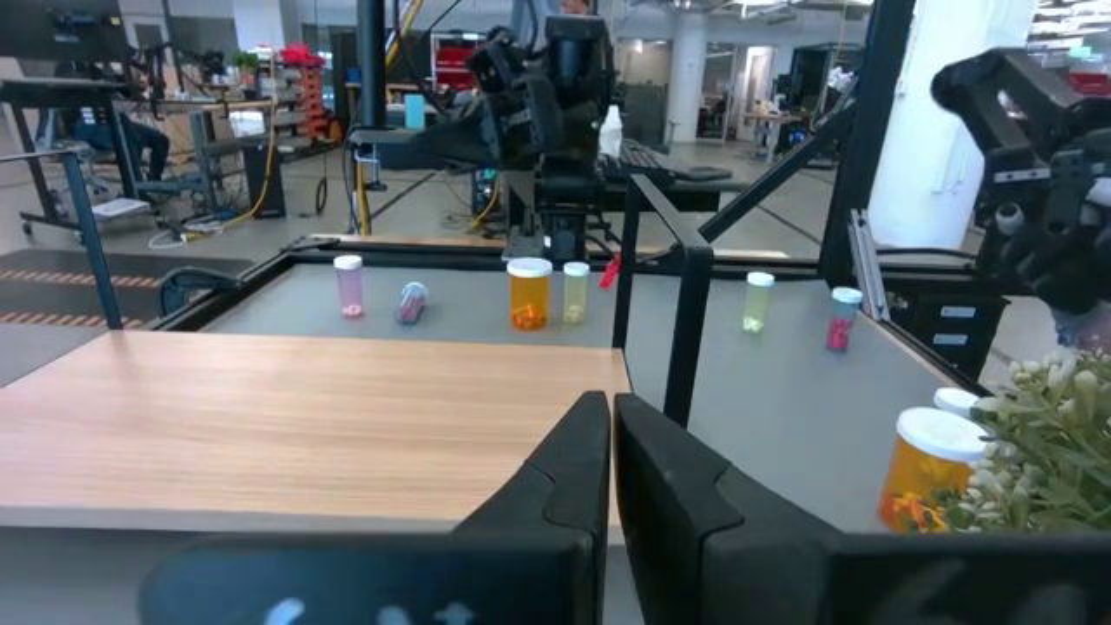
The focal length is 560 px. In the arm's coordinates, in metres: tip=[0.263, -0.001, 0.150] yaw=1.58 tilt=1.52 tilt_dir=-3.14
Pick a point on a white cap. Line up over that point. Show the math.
White cap: pixel (931, 427)
Spot straight below the gripper: below the image
Offset right in the image ≈ 0.203 m
Offset up in the image ≈ 0.170 m
Image right, in the arm's axes = (cos(yaw), sin(yaw)) = (cos(1.58), sin(1.58)) = (-0.009, 1.000)
Image up, in the arm's axes = (-sin(yaw), cos(yaw)) = (-1.000, -0.009)
Move = offset right × image right + offset up × image up = 0.203 × (-0.009, 1.000) + 0.170 × (-1.000, -0.009) = (-0.172, 0.201) m
New position = tip + move = (0.263, -0.001) + (-0.172, 0.201) = (0.091, 0.200) m
Length of the move = √((-0.172)² + 0.201²) = 0.265 m
Lined up to begin with (within 0.02 m)? 0.265 ≥ 0.02, so no
